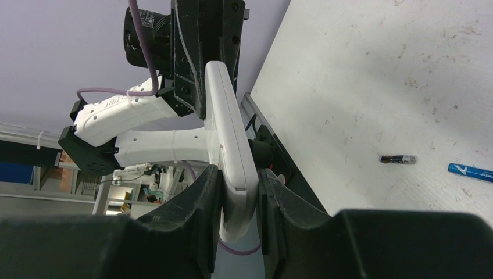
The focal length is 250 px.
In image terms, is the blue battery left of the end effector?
no
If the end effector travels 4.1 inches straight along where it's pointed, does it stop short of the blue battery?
no
